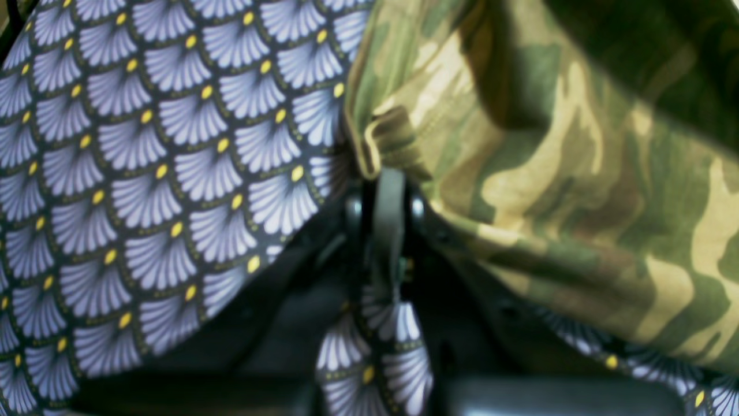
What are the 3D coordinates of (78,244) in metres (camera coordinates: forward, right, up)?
(0.131, -0.126, -0.014)

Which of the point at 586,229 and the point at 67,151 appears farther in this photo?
the point at 67,151

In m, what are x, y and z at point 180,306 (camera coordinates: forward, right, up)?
(0.124, -0.078, -0.038)

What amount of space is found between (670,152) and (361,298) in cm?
12.7

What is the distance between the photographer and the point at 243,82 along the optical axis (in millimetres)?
139

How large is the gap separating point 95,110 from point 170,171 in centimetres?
4.9

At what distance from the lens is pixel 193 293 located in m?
0.124

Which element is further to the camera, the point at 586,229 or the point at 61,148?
the point at 61,148

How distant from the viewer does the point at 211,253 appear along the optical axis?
0.126 meters

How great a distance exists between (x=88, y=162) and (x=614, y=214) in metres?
0.217

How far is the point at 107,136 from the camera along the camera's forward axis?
0.139 m

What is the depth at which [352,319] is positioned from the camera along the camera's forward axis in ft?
0.387

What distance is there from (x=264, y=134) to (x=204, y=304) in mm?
73

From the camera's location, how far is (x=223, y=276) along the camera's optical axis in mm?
124

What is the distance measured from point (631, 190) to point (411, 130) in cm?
8.2

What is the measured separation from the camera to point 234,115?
0.449ft

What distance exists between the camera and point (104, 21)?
14.9cm

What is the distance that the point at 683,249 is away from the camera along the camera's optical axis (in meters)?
0.108

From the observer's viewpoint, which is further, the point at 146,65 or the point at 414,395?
the point at 146,65

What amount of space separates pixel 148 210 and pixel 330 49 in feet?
0.342

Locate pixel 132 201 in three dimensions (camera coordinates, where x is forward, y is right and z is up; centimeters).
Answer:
(13.3, -10.4, 0.4)
